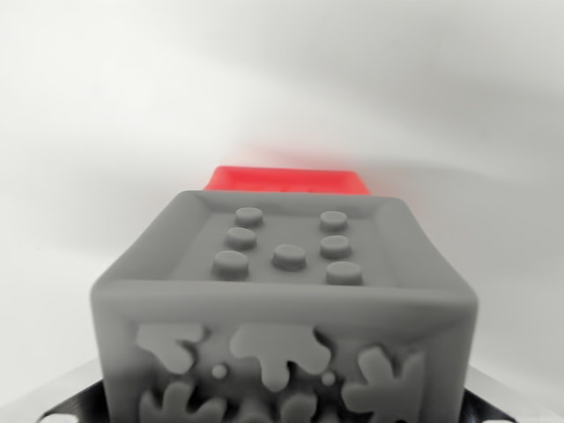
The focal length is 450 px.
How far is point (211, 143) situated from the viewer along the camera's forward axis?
0.554 ft

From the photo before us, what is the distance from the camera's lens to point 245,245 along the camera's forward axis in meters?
0.087

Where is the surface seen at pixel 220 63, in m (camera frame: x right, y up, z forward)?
(-0.025, 0.054, 0.161)

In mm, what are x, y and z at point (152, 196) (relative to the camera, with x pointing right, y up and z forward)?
(-53, 7, 175)

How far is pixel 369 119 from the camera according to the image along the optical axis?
0.166 metres

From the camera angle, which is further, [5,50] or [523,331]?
[523,331]

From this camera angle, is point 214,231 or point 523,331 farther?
point 523,331

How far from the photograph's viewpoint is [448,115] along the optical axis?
0.165 metres

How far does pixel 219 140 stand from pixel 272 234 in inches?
3.33

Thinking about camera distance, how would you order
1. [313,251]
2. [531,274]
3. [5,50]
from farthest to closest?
1. [531,274]
2. [5,50]
3. [313,251]

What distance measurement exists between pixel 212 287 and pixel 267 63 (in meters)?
0.112

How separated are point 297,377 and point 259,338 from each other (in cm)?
1.0

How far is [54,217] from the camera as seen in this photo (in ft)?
0.584

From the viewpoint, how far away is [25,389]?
200 millimetres

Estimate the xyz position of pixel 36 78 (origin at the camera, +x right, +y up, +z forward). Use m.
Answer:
(-0.092, 0.049, 0.163)

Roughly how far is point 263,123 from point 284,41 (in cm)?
2.9

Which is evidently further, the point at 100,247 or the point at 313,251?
the point at 100,247

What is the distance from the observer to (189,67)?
16.2 cm

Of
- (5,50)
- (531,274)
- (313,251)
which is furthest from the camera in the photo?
(531,274)

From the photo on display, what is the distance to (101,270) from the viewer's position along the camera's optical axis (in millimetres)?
184

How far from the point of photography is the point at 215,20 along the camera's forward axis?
15.7 cm

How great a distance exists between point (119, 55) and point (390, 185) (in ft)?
0.363

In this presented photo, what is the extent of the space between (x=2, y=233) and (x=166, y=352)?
5.71 inches
